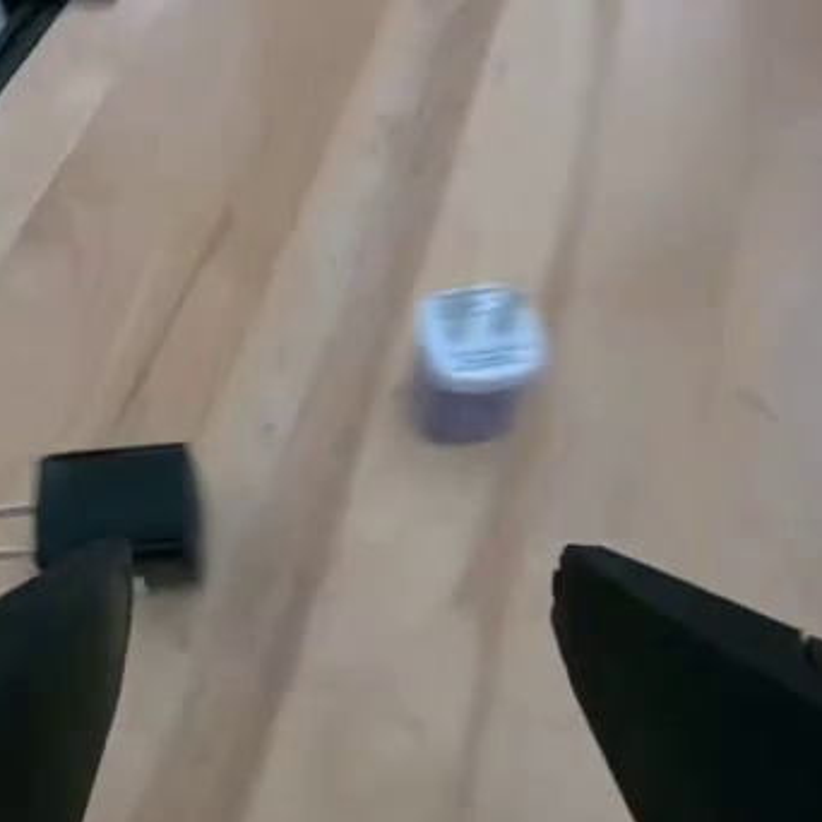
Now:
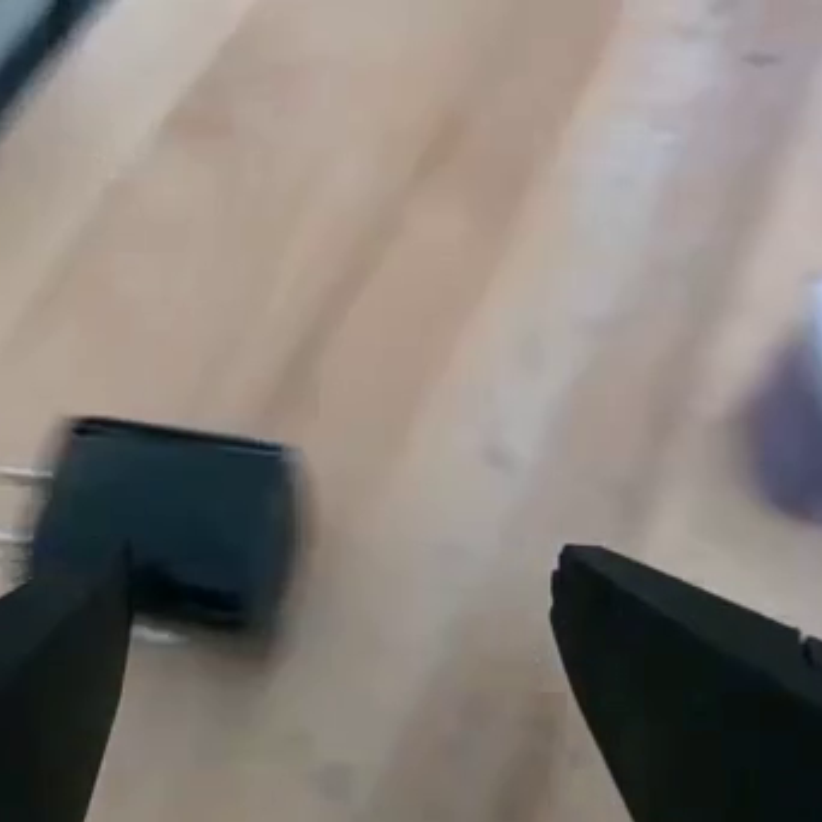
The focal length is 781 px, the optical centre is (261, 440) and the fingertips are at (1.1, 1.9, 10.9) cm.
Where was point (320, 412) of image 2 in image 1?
[149, 417]
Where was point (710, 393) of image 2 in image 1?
[390, 376]
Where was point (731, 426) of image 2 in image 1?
[402, 394]
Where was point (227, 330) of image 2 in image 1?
[84, 371]
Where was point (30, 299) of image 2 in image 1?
out of view
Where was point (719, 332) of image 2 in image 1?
[394, 339]
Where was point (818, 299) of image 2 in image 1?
[418, 313]
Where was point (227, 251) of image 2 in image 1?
[78, 318]
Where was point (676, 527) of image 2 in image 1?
[375, 459]
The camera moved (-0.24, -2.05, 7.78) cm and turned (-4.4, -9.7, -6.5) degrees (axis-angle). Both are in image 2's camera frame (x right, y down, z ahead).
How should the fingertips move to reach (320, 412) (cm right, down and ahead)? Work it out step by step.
Same point in image 1: (149, 417)
Lens distortion: small
Corrected for the turn = (149, 417) rotated by (4.4, 9.7, 6.5) degrees = (288, 352)
Disparity in y = 352 − 412 = -60 px
Pixels from centre = 352 − 440 = -88 px
Depth = (focal length × move down − pixels from centre × move ahead) / disparity = (781 × (-2.05) − (-88) × 7.78) / (-60) = (-1601.05 − (-684.64)) / (-60) = -916.41 / (-60) = 15.3 cm
Right of the camera = (x − centre x) × depth / focal length = (320 − 261) × 15.3 / 781 = 1.2 cm
Down from the camera = (y − centre y) × depth / focal length = (412 − 440) × 15.3 / 781 = -0.5 cm
Offset = (right, down, depth) − fingertips = (1.2, -0.5, 15.3) − (1.1, 1.9, 10.9) = (0.1, -2.4, 4.4) cm
Between the fingers? no
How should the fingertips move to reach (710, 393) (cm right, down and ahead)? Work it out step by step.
Same point in image 1: (390, 376)
Lens distortion: small
Corrected for the turn = (390, 376) rotated by (4.4, 9.7, 6.5) degrees = (543, 335)
Disparity in x = 543 − 710 = -167 px
Pixels from centre = 543 − 261 = 282 px
Depth = (focal length × move right − pixels from centre × move ahead) / disparity = (781 × (-0.24) − 282 × 7.78) / (-167) = (-187.44 − 2193.96) / (-167) = -2381.4 / (-167) = 14.3 cm
Right of the camera = (x − centre x) × depth / focal length = (710 − 261) × 14.3 / 781 = 8.2 cm
Down from the camera = (y − centre y) × depth / focal length = (393 − 440) × 14.3 / 781 = -0.9 cm
Offset = (right, down, depth) − fingertips = (8.2, -0.9, 14.3) − (1.1, 1.9, 10.9) = (7.1, -2.8, 3.4) cm
Between the fingers? no
